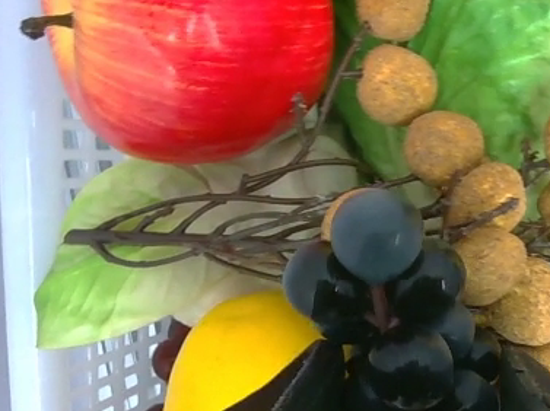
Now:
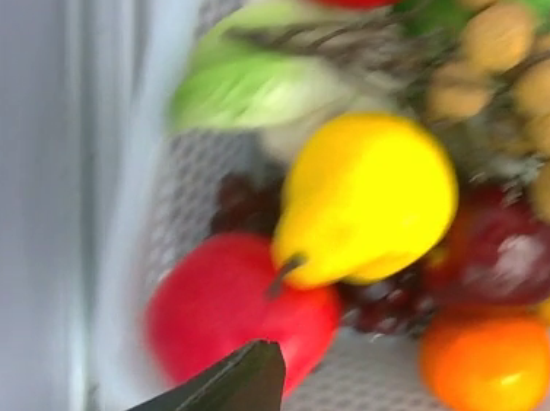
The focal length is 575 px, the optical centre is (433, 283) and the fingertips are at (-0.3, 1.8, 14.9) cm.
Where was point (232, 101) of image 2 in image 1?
[93, 306]
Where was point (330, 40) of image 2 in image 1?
[196, 221]
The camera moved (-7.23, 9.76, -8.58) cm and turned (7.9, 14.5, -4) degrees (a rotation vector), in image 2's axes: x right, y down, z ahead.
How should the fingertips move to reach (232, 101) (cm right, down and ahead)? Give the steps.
In image 1: (93, 306)
Lens distortion: small
Corrected for the turn = (93, 306) rotated by (-7.9, -14.5, 4) degrees = (-155, 365)
Parallax in x = -155 − 232 = -387 px
Pixels from centre = -155 − 433 = -588 px
Depth = (focal length × move right − pixels from centre × move ahead) / parallax = (575 × (-7.23) − (-588) × (-8.58)) / (-387) = (-4157.25 − 5045.04) / (-387) = -9202.29 / (-387) = 23.8 cm
Right of the camera = (x − centre x) × depth / focal length = (232 − 433) × 23.8 / 575 = -8.3 cm
Down from the camera = (y − centre y) × depth / focal length = (101 − 283) × 23.8 / 575 = -7.5 cm
From the fingertips = (right, down, depth) − fingertips = (-8.3, -7.5, 23.8) − (-0.3, 1.8, 14.9) = (-8.0, -9.3, 8.9) cm
Would closing now pinch that exact spot? no
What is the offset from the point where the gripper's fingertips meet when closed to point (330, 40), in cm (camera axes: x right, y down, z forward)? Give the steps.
In image 1: (196, 221)
Lens distortion: small
Corrected for the turn = (196, 221) rotated by (-7.9, -14.5, 4) degrees = (7, 273)
Parallax in x = 7 − 330 = -323 px
Pixels from centre = 7 − 433 = -426 px
Depth = (focal length × move right − pixels from centre × move ahead) / parallax = (575 × (-7.23) − (-426) × (-8.58)) / (-323) = (-4157.25 − 3655.08) / (-323) = -7812.33 / (-323) = 24.2 cm
Right of the camera = (x − centre x) × depth / focal length = (330 − 433) × 24.2 / 575 = -4.3 cm
Down from the camera = (y − centre y) × depth / focal length = (40 − 283) × 24.2 / 575 = -10.2 cm
From the fingertips = (right, down, depth) − fingertips = (-4.3, -10.2, 24.2) − (-0.3, 1.8, 14.9) = (-4.0, -12.0, 9.3) cm
Would closing now pinch that exact spot? no
